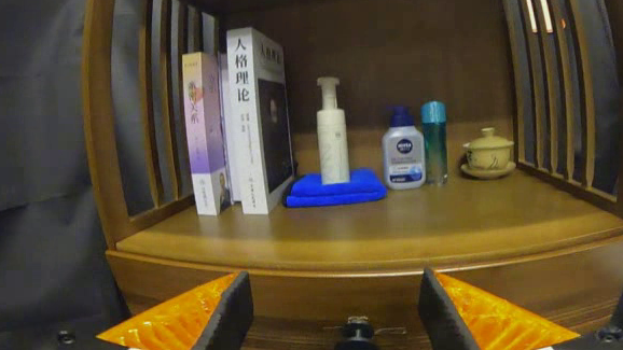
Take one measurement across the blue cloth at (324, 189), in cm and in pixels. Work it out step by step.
Actual size ≈ 12.3 cm
Opposite edges: (289, 193), (381, 183)
Apparent size = √((381 - 289)² + (193 - 183)²) = 93 px
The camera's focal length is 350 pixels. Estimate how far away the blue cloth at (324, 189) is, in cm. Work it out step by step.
Distance = focal length × actual size / apparent size = 350 × 12.3 / 93 = 46.3 cm
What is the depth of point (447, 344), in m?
0.099
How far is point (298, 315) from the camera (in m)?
0.276
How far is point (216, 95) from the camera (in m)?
0.442
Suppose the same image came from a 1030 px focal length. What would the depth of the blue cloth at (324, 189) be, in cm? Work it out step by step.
Distance = focal length × actual size / apparent size = 1030 × 12.3 / 93 = 136.2 cm
